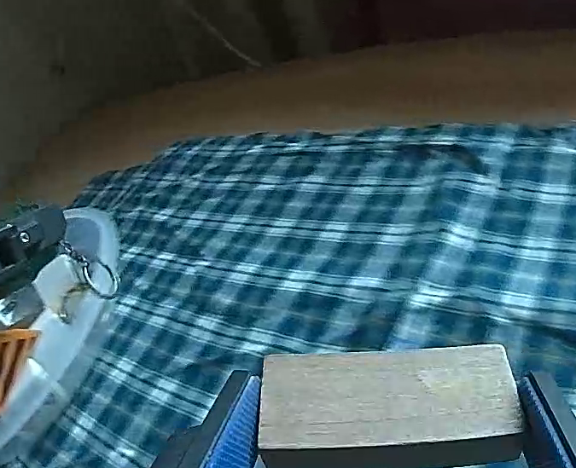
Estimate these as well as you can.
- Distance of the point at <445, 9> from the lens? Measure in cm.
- About 54.5 cm.
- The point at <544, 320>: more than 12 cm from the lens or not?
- Yes.
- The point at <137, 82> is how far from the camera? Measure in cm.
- About 77.9 cm.
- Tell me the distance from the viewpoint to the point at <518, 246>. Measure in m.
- About 0.285 m.
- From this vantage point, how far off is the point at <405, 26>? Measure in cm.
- About 60.4 cm.
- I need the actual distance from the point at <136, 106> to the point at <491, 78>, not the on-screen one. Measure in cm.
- About 54.8 cm.
